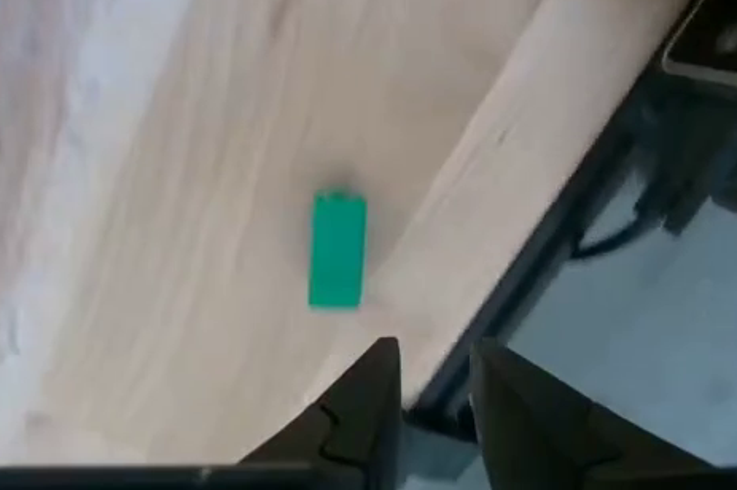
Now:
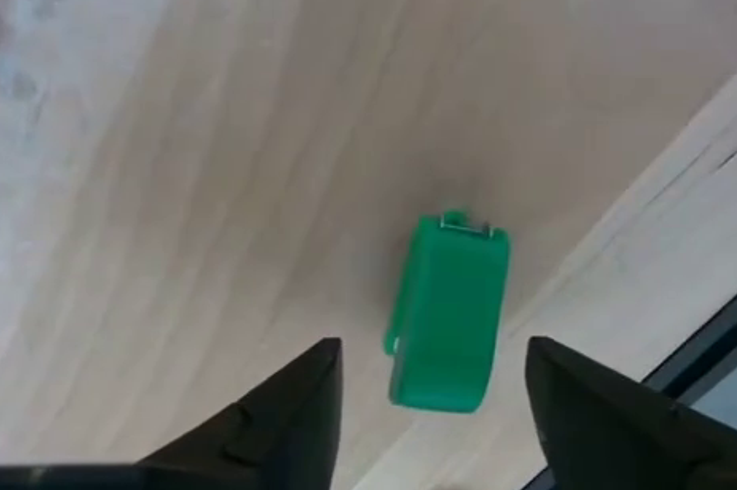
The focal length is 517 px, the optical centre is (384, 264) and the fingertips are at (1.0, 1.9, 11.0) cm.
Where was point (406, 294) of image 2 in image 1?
[315, 240]
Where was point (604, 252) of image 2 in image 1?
[441, 202]
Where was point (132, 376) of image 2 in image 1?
[153, 310]
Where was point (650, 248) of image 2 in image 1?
[470, 199]
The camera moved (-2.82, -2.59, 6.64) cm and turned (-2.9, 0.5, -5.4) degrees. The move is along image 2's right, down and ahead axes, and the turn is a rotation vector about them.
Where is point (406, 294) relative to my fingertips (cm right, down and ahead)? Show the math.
Match in image 1: (315, 240)
Lens distortion: small
Without the rotation = (315, 240) rotated by (2.9, -0.5, 5.4) degrees = (314, 207)
Shift in x = 314 - 406 = -92 px
Pixels from centre = 314 - 384 = -70 px
Depth = (focal length * move right - pixels from centre * move ahead) / shift = (517 * (-2.82) - (-70) * 6.64) / (-92) = (-1457.94 - (-464.8)) / (-92) = -993.14 / (-92) = 10.8 cm
Right of the camera = (x - centre x) * depth / focal length = (406 - 384) * 10.8 / 517 = 0.5 cm
Down from the camera = (y - centre y) * depth / focal length = (294 - 264) * 10.8 / 517 = 0.6 cm
Offset = (right, down, depth) - fingertips = (0.5, 0.6, 10.8) - (1.0, 1.9, 11.0) = (-0.5, -1.3, -0.2) cm
Would closing now pinch that exact spot? maybe
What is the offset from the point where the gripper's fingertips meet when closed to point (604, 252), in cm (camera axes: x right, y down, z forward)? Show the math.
Match in image 1: (441, 202)
Lens distortion: small
Without the rotation = (441, 202) rotated by (2.9, -0.5, 5.4) degrees = (444, 181)
Shift in x = 444 - 604 = -160 px
Pixels from centre = 444 - 384 = 60 px
Depth = (focal length * move right - pixels from centre * move ahead) / shift = (517 * (-2.82) - 60 * 6.64) / (-160) = (-1457.94 - 398.4) / (-160) = -1856.34 / (-160) = 11.6 cm
Right of the camera = (x - centre x) * depth / focal length = (604 - 384) * 11.6 / 517 = 4.9 cm
Down from the camera = (y - centre y) * depth / focal length = (252 - 264) * 11.6 / 517 = -0.3 cm
Offset = (right, down, depth) - fingertips = (4.9, -0.3, 11.6) - (1.0, 1.9, 11.0) = (3.9, -2.2, 0.6) cm
Would closing now pinch that exact spot? no
